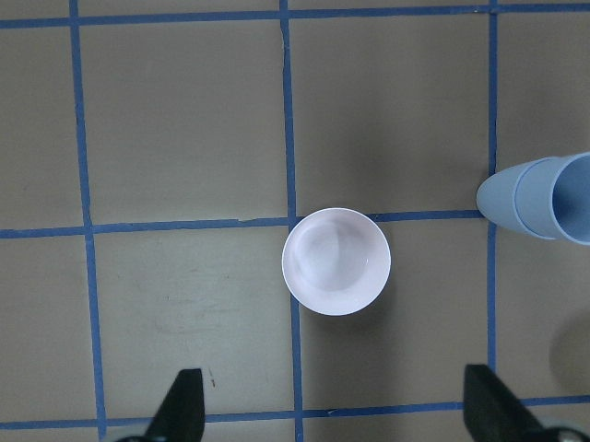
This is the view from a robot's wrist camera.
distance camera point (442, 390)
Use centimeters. 52.4 centimeters
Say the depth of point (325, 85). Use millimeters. 494 millimeters
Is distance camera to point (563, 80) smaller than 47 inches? yep
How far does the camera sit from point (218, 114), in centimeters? 49.4 centimeters
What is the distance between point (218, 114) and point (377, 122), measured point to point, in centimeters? 18.4 centimeters
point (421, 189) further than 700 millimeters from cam nope
